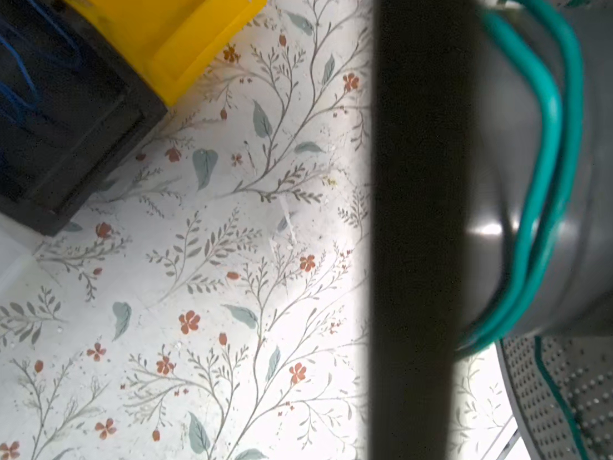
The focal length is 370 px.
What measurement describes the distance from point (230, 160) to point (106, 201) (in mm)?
99

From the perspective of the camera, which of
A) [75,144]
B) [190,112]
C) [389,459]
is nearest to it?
[389,459]

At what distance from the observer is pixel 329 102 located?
0.357 metres

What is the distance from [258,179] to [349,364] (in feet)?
0.558

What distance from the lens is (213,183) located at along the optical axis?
34.0cm

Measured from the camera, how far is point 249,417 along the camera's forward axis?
30.9 centimetres

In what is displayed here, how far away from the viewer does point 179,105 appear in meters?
0.350

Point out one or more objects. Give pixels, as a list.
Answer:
- green wire (546,157)

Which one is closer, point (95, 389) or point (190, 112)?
point (95, 389)

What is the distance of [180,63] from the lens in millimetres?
314

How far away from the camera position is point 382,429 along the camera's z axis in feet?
0.247

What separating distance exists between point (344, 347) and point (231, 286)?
0.108 meters

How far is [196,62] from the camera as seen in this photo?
0.320 metres

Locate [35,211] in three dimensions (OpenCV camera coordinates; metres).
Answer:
(-0.175, -0.009, 0.286)

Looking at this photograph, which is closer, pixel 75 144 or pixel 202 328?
pixel 75 144

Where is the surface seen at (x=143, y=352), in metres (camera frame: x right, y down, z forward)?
(-0.125, 0.092, 0.315)

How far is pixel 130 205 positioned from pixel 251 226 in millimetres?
94

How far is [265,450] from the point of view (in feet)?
1.001
